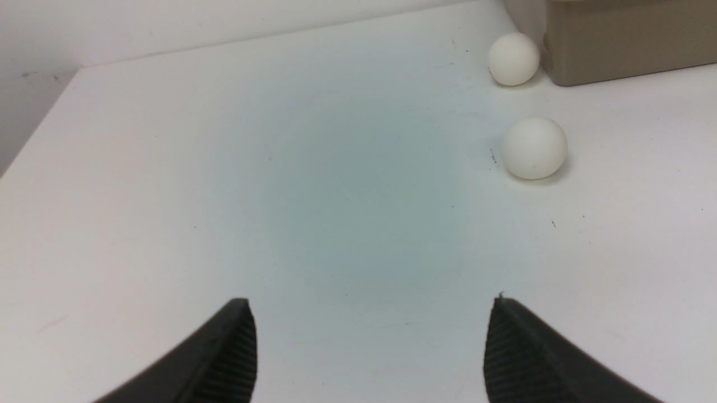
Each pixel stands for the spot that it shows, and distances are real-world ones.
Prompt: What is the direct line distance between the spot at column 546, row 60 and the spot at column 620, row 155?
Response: 11.5 cm

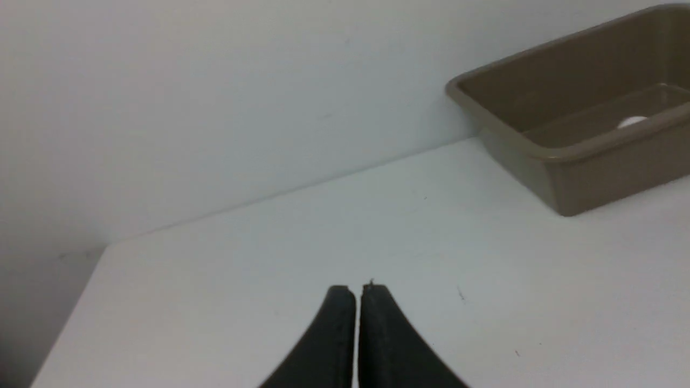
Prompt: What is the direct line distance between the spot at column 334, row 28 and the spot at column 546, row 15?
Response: 24.6 cm

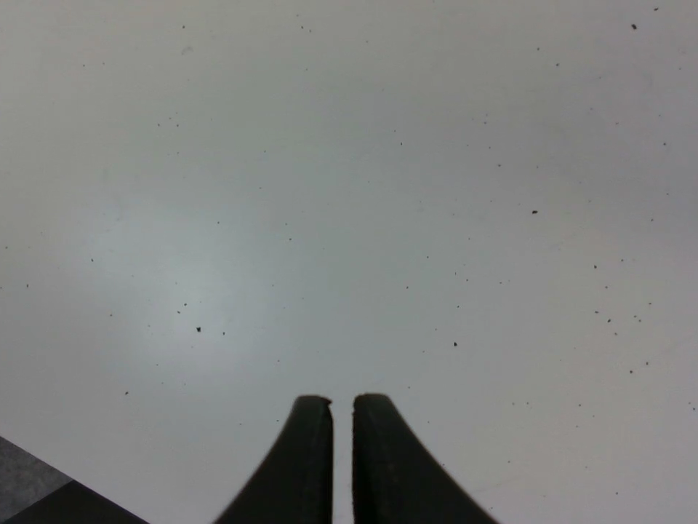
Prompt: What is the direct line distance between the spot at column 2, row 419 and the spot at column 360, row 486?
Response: 27.8 cm

